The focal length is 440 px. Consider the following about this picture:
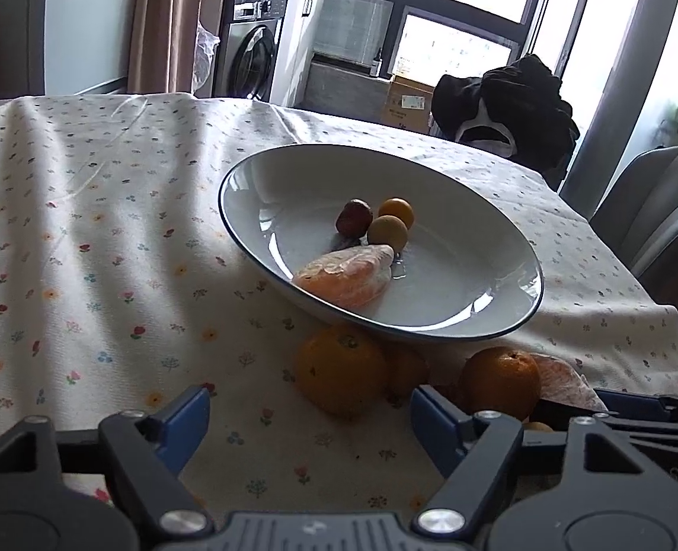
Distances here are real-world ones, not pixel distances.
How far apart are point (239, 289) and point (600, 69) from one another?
168.5 cm

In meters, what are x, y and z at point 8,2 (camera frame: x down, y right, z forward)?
(-0.599, -0.694, 0.603)

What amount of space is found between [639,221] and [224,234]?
1.181 metres

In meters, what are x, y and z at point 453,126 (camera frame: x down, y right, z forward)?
(-0.430, 0.333, 1.197)

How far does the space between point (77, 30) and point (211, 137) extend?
2.462ft

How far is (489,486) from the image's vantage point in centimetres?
6.8

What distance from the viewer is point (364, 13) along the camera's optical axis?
2.472 meters

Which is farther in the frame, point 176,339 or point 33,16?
point 33,16

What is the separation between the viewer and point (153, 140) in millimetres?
364

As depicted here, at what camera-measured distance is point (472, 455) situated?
7.9 centimetres

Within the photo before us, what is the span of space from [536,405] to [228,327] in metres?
0.159

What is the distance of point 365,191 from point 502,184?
0.226 meters

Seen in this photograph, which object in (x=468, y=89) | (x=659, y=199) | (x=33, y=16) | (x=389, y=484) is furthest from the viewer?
(x=468, y=89)

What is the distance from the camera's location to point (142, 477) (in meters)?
0.066

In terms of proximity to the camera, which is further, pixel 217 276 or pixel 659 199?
pixel 659 199

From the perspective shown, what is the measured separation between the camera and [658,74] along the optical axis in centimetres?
93.8

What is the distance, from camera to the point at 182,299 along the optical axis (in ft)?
0.717

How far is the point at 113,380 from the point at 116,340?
0.077 feet

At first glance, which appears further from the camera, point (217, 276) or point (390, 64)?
point (390, 64)

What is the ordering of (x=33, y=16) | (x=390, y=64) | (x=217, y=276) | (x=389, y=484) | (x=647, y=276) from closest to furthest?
(x=389, y=484), (x=217, y=276), (x=33, y=16), (x=647, y=276), (x=390, y=64)

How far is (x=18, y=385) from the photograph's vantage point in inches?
5.96

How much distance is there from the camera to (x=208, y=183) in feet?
1.017

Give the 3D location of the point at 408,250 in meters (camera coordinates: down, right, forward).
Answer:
(-0.017, 0.048, 0.301)
